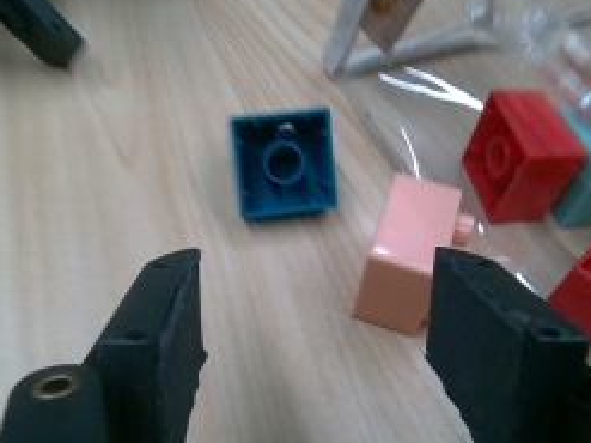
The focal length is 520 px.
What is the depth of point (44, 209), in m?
0.178
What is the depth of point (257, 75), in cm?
22.3
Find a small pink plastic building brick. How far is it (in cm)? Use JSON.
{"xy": [422, 223], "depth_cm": 13.6}
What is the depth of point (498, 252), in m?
0.170
